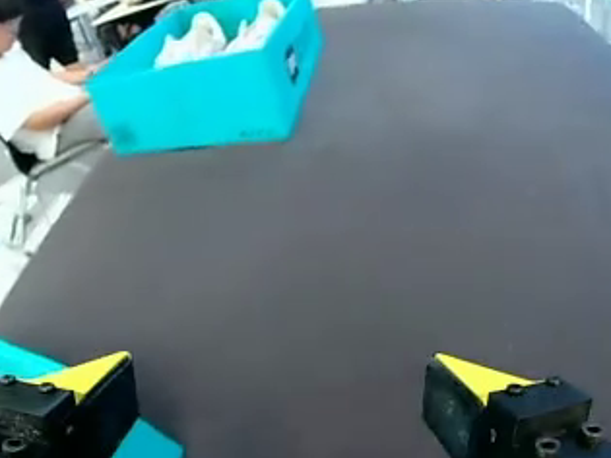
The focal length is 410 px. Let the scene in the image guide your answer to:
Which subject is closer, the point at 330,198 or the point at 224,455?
the point at 224,455

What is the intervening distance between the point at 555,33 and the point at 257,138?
67.9 cm

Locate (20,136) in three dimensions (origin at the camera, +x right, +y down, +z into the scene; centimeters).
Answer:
(-109.5, -34.3, 127.6)

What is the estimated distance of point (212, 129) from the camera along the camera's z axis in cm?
56.2

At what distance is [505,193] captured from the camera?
0.41 metres

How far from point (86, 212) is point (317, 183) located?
33.5 centimetres

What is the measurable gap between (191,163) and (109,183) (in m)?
0.14

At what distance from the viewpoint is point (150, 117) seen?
1.833 ft

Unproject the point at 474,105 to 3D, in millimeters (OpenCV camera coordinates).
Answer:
(247, -175, 541)

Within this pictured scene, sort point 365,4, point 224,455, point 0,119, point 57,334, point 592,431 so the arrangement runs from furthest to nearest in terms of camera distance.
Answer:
1. point 0,119
2. point 365,4
3. point 57,334
4. point 224,455
5. point 592,431

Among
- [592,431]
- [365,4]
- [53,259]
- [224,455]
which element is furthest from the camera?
[365,4]

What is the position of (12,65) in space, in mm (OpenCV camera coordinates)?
(-1111, -613, 1178)

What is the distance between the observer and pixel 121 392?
9.9 cm

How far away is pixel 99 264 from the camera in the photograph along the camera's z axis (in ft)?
1.48

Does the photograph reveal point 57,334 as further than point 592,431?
Yes

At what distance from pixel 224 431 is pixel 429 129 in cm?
43.5

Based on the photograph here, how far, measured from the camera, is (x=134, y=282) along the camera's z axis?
422 mm

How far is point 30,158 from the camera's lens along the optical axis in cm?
138.2

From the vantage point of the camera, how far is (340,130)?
0.55 meters

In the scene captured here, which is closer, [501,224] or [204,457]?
[204,457]

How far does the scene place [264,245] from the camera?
42.9cm

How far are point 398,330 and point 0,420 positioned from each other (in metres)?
0.31

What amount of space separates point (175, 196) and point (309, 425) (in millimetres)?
345
